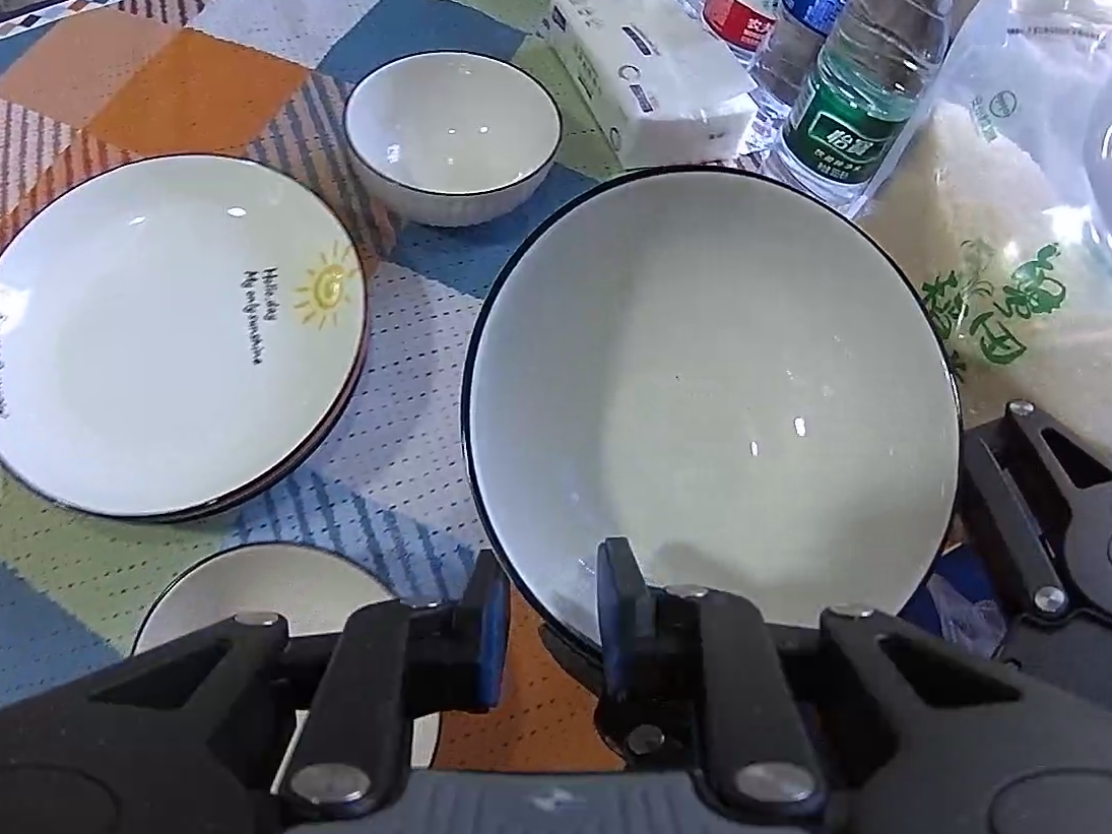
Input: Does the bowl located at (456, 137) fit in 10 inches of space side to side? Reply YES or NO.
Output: YES
